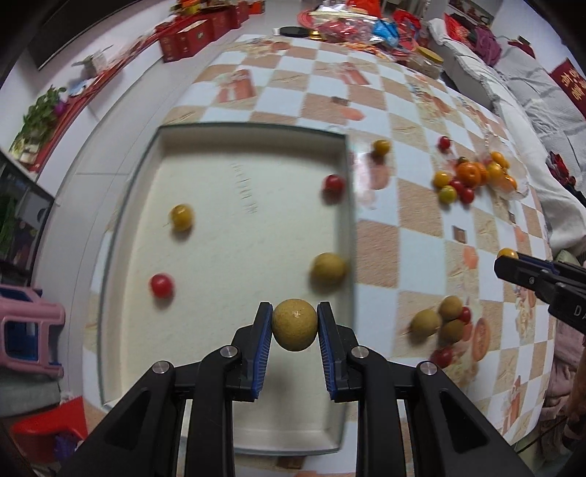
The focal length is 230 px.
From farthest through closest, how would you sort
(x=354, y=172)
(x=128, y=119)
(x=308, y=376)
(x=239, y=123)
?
(x=128, y=119), (x=354, y=172), (x=239, y=123), (x=308, y=376)

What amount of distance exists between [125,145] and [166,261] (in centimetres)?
120.9

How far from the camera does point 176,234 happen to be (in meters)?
0.190

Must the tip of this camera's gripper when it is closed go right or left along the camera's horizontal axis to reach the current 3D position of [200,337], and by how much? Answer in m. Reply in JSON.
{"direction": "left", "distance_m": 0.079}

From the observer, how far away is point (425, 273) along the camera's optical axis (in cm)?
20.7

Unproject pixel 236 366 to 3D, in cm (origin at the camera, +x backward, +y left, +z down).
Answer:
(-7.1, 2.1, 4.1)

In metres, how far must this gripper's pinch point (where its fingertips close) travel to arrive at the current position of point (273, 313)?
0.024

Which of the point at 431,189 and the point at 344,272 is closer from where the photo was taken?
the point at 344,272

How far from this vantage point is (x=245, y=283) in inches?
7.28

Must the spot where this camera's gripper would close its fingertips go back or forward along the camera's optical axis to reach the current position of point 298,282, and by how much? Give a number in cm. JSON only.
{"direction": "forward", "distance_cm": 6.0}

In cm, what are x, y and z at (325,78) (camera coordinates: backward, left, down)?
(-29.3, -4.9, -28.4)

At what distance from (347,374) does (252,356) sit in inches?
1.34

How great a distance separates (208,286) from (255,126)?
161mm

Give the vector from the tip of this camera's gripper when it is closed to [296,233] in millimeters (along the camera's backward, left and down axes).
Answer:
(-72, -1, -50)

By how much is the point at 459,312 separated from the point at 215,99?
15.63 inches

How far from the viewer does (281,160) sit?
8.84 inches

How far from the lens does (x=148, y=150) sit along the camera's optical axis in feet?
0.603

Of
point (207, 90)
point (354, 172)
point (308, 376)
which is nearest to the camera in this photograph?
point (308, 376)

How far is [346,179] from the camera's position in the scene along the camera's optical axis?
20.2 centimetres

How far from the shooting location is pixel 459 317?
0.181 meters

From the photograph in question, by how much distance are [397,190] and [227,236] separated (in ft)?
0.618

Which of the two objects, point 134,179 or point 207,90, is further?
point 207,90

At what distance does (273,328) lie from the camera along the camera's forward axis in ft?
0.353

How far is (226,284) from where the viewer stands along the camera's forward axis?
183 millimetres

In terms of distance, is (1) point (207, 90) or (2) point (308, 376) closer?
(2) point (308, 376)

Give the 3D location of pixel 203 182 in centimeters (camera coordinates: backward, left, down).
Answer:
(-20.8, 9.2, -6.9)

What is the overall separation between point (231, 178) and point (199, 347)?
6.32 inches
